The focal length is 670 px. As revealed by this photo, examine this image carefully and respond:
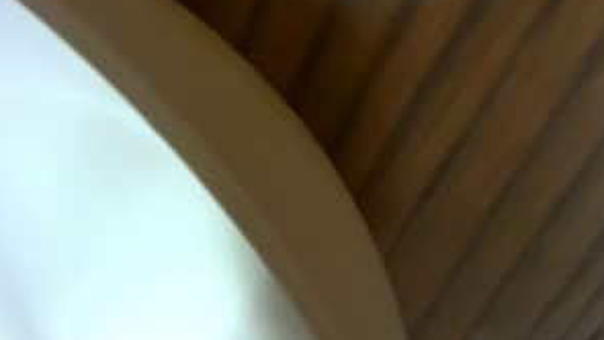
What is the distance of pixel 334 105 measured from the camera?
11.7 cm

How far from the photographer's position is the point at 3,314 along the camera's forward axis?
14.9cm

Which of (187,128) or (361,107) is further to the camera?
(361,107)

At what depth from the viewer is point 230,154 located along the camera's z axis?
0.076m

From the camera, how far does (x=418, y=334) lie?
12.5 cm

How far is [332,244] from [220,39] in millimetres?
45

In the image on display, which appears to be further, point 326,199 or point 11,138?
point 11,138

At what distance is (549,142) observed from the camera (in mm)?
109

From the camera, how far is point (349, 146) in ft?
0.387

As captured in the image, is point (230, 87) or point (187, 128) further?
point (230, 87)

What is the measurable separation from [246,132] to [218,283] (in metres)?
0.053

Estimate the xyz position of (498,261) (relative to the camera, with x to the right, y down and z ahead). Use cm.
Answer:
(3.6, 1.7, 11.7)

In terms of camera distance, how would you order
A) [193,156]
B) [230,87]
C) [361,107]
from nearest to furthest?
[193,156]
[230,87]
[361,107]

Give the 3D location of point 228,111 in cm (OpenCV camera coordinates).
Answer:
(-0.9, -0.7, 8.6)

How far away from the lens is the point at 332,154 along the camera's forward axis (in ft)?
0.390

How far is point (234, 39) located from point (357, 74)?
0.071 feet

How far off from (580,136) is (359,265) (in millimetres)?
45

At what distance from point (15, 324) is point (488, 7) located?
11.6 cm

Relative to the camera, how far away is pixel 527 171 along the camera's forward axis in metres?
0.111

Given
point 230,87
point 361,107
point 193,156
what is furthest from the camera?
point 361,107

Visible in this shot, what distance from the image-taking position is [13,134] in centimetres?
13.5

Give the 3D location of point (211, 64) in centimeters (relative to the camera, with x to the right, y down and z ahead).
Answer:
(-1.2, -1.5, 9.7)
